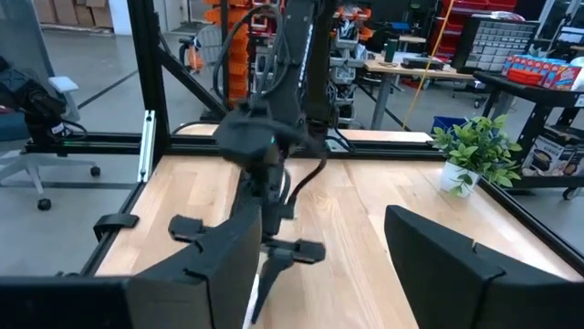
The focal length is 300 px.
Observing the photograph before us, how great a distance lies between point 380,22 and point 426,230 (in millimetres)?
4703

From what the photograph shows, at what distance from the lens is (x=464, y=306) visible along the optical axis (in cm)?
6.4

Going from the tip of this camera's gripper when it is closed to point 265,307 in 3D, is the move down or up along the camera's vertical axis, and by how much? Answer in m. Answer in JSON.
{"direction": "down", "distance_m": 0.159}

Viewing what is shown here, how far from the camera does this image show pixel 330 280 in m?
0.411

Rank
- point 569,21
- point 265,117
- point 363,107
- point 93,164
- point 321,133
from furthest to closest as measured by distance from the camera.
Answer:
point 569,21 > point 363,107 > point 93,164 > point 321,133 > point 265,117

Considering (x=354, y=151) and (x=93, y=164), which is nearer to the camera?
(x=354, y=151)

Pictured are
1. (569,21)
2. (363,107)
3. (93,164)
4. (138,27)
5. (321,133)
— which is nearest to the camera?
(138,27)

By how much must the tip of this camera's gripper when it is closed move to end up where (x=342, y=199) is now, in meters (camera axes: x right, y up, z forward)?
(0.086, -0.048, 0.470)

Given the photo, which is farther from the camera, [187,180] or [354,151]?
[354,151]

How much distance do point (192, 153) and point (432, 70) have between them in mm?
2074

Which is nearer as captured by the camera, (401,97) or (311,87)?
(311,87)

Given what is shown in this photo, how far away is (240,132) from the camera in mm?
304

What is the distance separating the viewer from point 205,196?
55.2cm

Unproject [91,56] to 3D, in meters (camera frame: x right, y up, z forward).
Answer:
(-3.086, 1.668, 4.477)

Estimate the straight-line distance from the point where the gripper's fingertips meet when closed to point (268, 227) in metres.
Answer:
0.214

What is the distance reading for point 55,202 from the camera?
1688 millimetres

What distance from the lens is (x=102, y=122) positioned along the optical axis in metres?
2.564

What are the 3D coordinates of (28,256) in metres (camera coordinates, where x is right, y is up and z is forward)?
(-1.224, -0.420, 1.355)

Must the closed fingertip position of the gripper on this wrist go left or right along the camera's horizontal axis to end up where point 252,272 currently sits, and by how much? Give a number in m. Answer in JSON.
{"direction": "left", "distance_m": 0.023}

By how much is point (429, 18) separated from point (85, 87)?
427.7 cm

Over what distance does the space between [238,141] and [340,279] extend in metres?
0.249

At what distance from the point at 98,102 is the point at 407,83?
4035mm

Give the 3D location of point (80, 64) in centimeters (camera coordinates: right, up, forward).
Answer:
(-294.7, 139.7, 405.5)

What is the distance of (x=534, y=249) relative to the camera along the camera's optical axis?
49.6 cm

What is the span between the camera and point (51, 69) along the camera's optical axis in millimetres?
1726

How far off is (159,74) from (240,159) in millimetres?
391

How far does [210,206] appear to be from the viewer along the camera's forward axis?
20.73 inches
